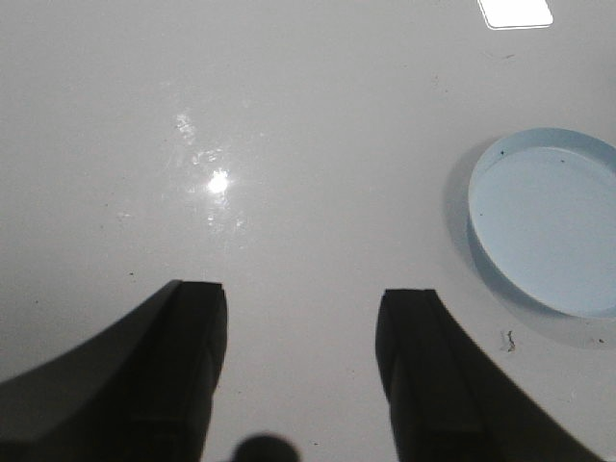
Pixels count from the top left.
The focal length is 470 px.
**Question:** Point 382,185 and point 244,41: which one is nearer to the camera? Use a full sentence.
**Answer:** Of point 382,185 and point 244,41, the camera is closer to point 382,185.

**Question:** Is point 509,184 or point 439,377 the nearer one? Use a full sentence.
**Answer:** From the camera's viewpoint, the closer of point 509,184 and point 439,377 is point 439,377.

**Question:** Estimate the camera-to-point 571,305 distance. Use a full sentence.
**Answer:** From the viewpoint of this photo, point 571,305 is 39.6 centimetres away.

